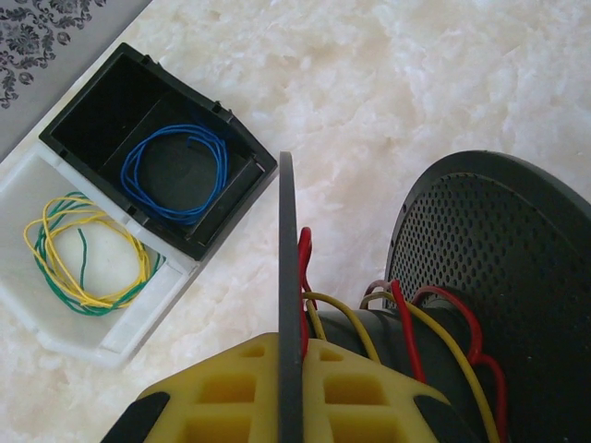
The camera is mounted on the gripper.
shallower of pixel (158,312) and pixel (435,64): Pixel (158,312)
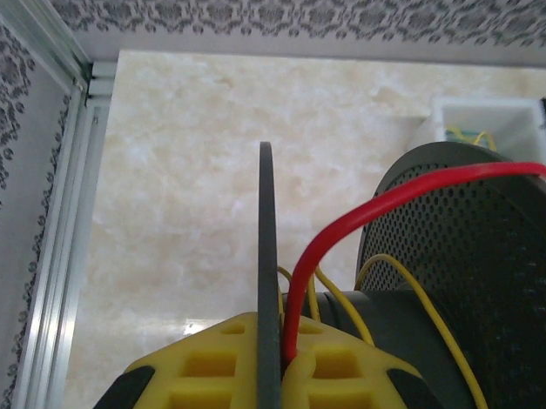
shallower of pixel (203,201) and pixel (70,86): Pixel (203,201)
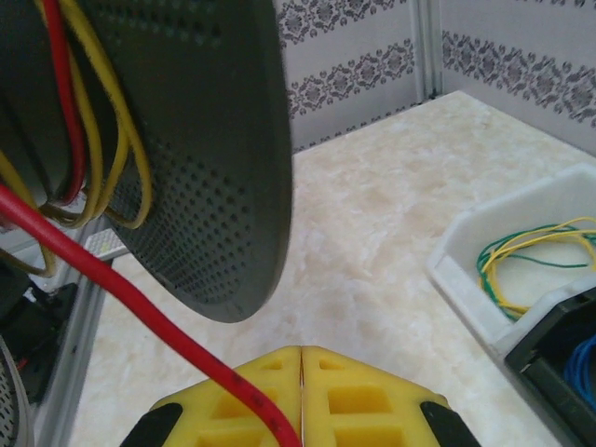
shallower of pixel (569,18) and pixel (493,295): Pixel (493,295)
